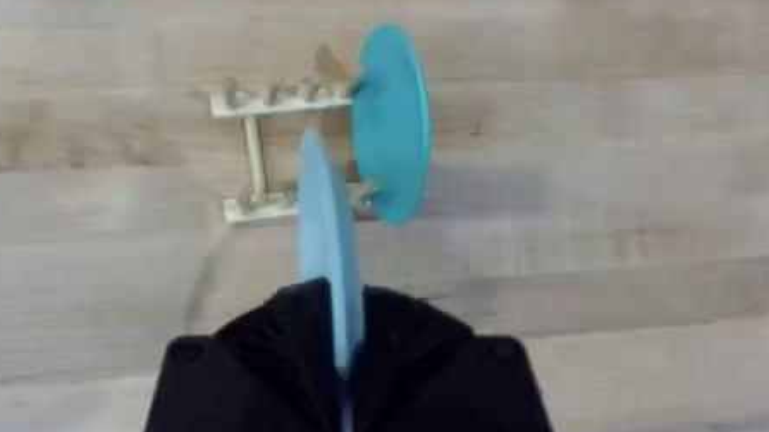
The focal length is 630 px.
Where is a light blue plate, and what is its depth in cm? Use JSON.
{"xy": [391, 114], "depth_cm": 36.4}
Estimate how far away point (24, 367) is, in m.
0.402
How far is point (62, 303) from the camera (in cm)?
40.5
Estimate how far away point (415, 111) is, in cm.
32.7
